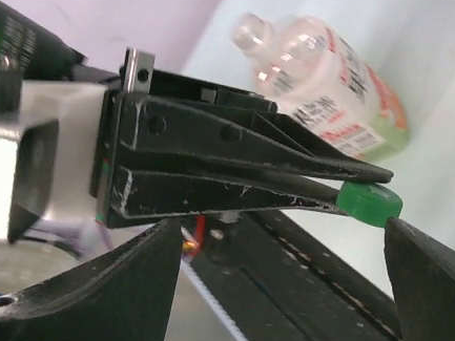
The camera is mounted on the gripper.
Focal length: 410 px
| the green cap longest visible dimension | 29 mm |
| viewer distance to the green cap | 184 mm |
